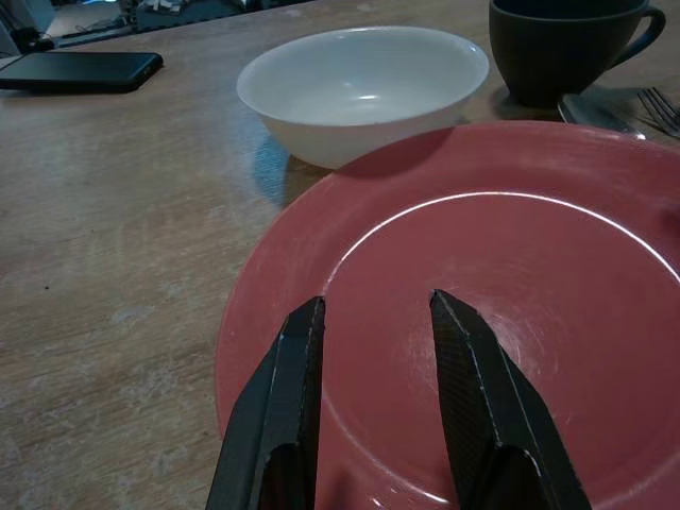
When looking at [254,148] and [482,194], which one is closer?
[482,194]

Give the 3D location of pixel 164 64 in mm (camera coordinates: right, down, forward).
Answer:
(-196, -207, 472)

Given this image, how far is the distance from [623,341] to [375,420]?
0.10m

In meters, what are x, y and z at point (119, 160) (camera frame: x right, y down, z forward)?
(-0.164, -0.070, 0.319)

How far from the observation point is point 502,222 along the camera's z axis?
21.5 centimetres

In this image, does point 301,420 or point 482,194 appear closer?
point 301,420

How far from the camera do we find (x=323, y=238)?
0.687 ft

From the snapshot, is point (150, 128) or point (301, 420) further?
point (150, 128)

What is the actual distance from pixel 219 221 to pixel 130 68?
0.29m

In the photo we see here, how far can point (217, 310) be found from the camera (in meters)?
0.20

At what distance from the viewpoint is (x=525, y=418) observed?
6.9 centimetres

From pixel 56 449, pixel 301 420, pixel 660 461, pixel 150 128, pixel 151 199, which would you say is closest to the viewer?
pixel 301 420

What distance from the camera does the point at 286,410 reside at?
0.07 metres

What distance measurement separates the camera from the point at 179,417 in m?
0.16

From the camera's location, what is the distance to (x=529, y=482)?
6.4 centimetres

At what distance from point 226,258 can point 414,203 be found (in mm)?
100

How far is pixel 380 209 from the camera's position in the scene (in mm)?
224

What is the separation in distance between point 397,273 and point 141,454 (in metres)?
0.12

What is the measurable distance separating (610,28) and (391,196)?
157 mm

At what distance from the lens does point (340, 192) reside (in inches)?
8.73

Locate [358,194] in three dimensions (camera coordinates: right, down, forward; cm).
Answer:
(0.6, -3.1, 22.3)

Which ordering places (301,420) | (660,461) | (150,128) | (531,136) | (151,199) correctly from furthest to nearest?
(150,128) → (151,199) → (531,136) → (660,461) → (301,420)

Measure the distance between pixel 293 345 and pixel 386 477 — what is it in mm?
77
